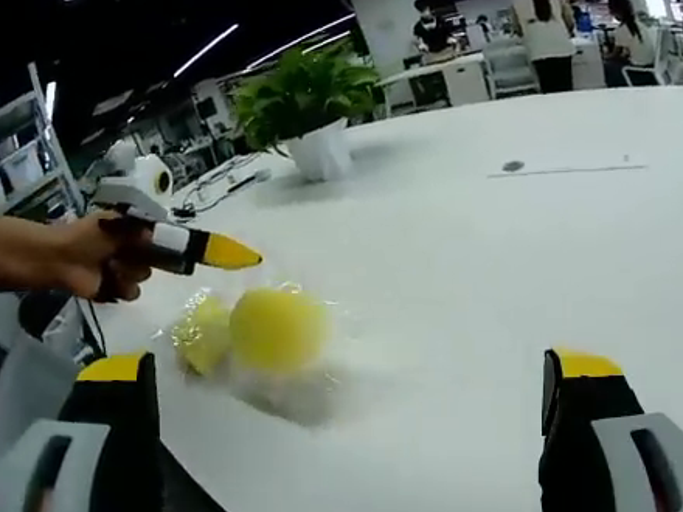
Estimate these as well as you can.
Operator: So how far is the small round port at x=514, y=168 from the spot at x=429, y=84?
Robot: About 3294 mm
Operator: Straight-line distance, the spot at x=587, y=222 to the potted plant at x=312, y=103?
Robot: About 574 mm
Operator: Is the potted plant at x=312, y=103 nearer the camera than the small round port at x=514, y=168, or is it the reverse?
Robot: The small round port
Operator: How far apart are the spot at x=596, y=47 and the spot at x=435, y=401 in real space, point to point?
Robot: About 3197 mm
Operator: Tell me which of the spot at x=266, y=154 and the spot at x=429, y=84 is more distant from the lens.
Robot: The spot at x=429, y=84
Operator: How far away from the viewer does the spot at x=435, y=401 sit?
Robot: About 235 mm
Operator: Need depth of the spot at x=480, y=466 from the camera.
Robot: About 175 mm
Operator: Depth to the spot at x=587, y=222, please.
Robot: About 312 mm
